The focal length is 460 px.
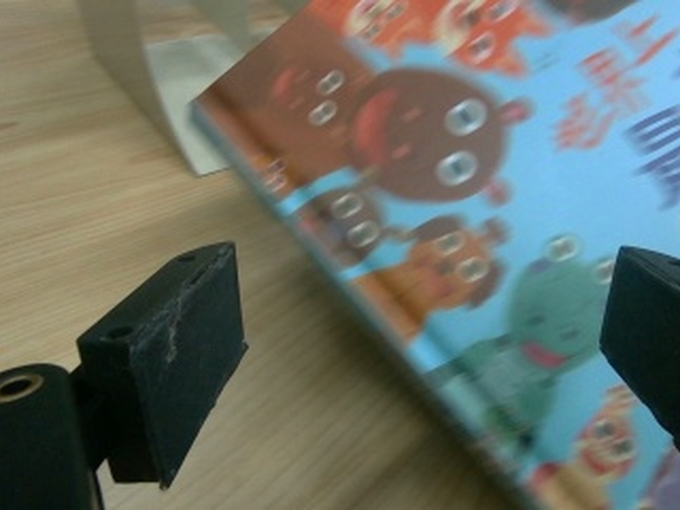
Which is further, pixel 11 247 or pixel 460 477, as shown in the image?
pixel 11 247

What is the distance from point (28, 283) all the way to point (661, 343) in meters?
0.208

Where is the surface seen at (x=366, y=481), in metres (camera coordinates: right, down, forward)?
(0.009, 0.073, 0.148)

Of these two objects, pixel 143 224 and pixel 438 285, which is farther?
pixel 143 224

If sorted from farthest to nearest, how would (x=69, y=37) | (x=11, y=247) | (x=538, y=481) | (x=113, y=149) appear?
(x=69, y=37) → (x=113, y=149) → (x=11, y=247) → (x=538, y=481)

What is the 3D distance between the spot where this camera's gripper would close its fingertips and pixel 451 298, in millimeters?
35

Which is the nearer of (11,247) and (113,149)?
(11,247)

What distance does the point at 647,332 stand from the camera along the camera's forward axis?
74 mm

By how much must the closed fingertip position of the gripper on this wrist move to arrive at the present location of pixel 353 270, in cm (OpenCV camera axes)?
(-1.5, -0.3, 3.8)

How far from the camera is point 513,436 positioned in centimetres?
13.1

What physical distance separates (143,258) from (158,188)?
1.77 inches

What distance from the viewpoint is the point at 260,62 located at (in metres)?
0.175

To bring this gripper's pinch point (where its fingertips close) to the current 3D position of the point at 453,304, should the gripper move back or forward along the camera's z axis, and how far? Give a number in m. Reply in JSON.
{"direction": "forward", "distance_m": 0.030}

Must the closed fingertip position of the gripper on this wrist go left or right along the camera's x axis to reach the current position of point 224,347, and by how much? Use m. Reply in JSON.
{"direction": "left", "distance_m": 0.043}

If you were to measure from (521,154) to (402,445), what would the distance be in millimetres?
106

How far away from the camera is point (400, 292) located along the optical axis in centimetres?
14.7

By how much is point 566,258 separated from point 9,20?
0.368 metres

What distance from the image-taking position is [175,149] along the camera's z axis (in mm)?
250

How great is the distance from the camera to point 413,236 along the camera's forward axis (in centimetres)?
14.9

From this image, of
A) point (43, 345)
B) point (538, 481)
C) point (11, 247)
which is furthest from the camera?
point (11, 247)

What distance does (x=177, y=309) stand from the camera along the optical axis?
78 millimetres

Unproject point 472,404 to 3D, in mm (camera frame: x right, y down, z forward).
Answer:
(40, 45, 135)

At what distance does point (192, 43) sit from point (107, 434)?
0.315 meters

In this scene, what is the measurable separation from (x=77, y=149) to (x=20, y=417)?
8.56 inches

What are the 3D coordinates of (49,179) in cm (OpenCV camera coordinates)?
(-13.4, -3.5, 22.7)

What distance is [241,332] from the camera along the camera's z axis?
0.106m

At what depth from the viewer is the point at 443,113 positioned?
15.6 centimetres
